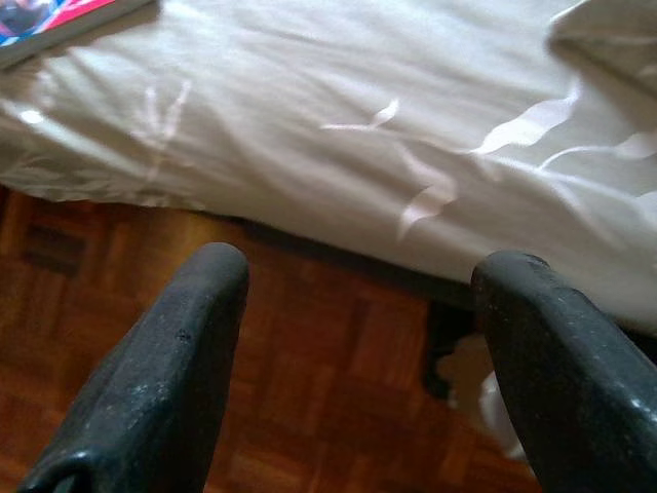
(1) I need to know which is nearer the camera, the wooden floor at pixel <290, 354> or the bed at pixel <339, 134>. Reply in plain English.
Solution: The bed is closest.
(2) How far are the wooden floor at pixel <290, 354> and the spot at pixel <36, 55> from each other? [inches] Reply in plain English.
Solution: approx 22.9 inches
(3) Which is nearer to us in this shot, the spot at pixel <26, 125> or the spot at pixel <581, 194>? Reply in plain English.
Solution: I'd say the spot at pixel <581, 194>.
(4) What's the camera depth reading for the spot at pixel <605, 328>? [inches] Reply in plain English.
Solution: Around 2.6 inches.
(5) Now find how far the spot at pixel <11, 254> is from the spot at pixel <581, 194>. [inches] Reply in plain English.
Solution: It's about 38.9 inches.
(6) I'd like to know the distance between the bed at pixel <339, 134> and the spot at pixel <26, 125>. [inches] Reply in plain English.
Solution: Roughly 8.4 inches.
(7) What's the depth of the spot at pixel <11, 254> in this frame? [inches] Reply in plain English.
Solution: 32.6 inches or so.
